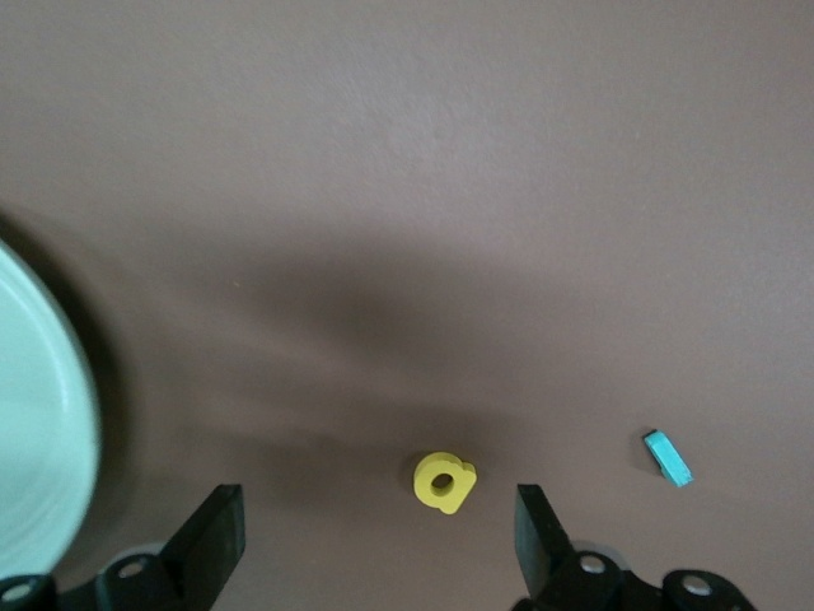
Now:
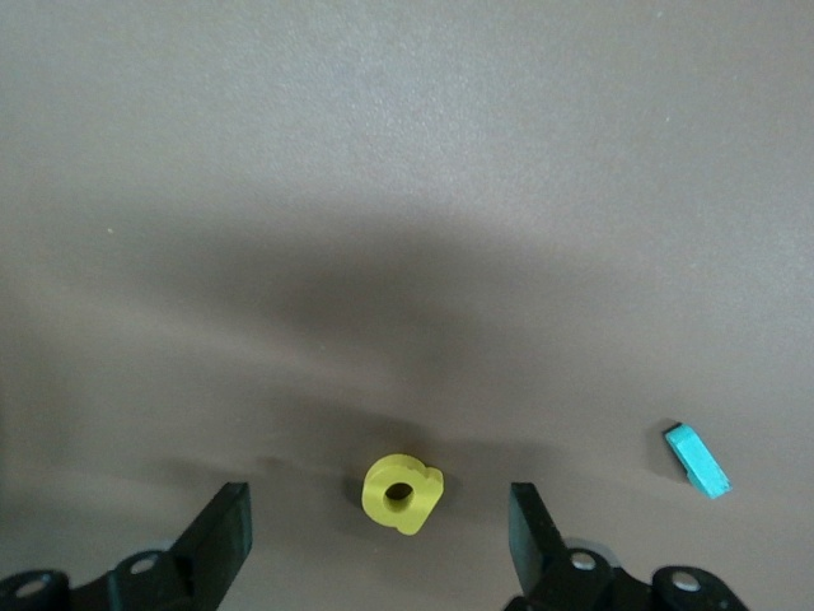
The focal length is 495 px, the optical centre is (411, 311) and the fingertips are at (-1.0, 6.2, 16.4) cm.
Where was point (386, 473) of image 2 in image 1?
[433, 466]
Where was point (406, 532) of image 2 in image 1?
[447, 512]
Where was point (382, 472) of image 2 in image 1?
[429, 466]
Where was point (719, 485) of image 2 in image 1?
[684, 477]
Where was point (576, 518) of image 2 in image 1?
[574, 501]
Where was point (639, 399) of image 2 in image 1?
[621, 408]
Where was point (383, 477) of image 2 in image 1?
[430, 470]
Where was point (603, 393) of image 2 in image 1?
[595, 405]
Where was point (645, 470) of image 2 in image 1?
[628, 465]
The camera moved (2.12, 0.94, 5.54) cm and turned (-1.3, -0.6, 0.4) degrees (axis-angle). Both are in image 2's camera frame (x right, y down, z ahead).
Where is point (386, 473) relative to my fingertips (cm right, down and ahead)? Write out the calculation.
Same point in image 1: (433, 466)
Lens distortion: small
Without the rotation = (433, 466) rotated by (1.3, 0.6, -0.4) degrees = (439, 454)
Disparity in x = 439 - 386 = 53 px
Pixels from centre = 439 - 411 = 28 px
Depth = (focal length × move right - pixels from centre × move ahead) / disparity = (495 × 2.12 - 28 × 5.54) / 53 = (1049.4 - 155.12) / 53 = 894.28 / 53 = 16.9 cm
Right of the camera = (x - centre x) × depth / focal length = (386 - 411) × 16.9 / 495 = -0.9 cm
Down from the camera = (y - centre y) × depth / focal length = (473 - 311) × 16.9 / 495 = 5.5 cm
Offset = (right, down, depth) - fingertips = (-0.9, 5.5, 16.9) - (-1.0, 6.2, 16.4) = (0.1, -0.7, 0.5) cm
Between the fingers? maybe
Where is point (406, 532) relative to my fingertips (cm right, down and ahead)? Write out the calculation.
Same point in image 1: (447, 512)
Lens distortion: small
Without the rotation = (447, 512) rotated by (1.3, 0.6, -0.4) degrees = (453, 499)
Disparity in x = 453 - 406 = 47 px
Pixels from centre = 453 - 411 = 42 px
Depth = (focal length × move right - pixels from centre × move ahead) / disparity = (495 × 2.12 - 42 × 5.54) / 47 = (1049.4 - 232.68) / 47 = 816.72 / 47 = 17.4 cm
Right of the camera = (x - centre x) × depth / focal length = (406 - 411) × 17.4 / 495 = -0.2 cm
Down from the camera = (y - centre y) × depth / focal length = (532 - 311) × 17.4 / 495 = 7.8 cm
Offset = (right, down, depth) - fingertips = (-0.2, 7.8, 17.4) - (-1.0, 6.2, 16.4) = (0.8, 1.6, 1.0) cm
Between the fingers? maybe
